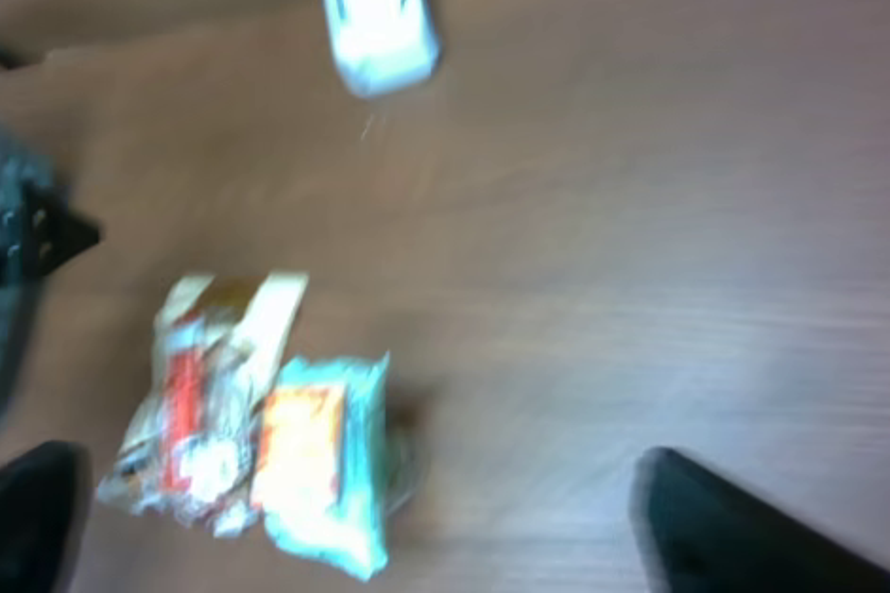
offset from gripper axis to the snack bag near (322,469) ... Left: 0.028m and down: 0.206m.
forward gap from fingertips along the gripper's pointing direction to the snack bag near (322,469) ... 0.213m.
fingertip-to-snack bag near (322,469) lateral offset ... Left: 0.028m.
